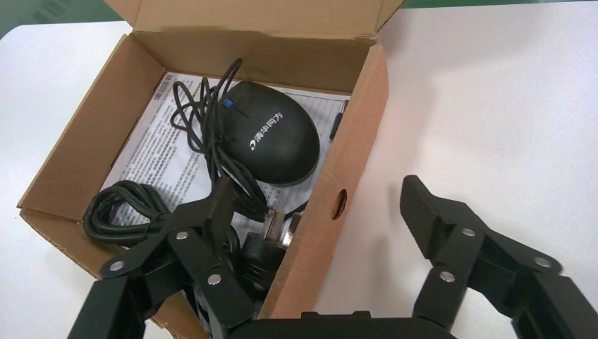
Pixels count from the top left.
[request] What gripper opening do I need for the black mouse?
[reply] Probably around 5.5 centimeters.
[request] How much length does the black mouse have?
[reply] Around 8.6 centimeters long.
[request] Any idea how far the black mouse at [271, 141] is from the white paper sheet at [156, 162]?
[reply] Somewhere around 14.5 centimeters.
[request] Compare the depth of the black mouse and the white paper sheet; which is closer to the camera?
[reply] The closer one is the black mouse.
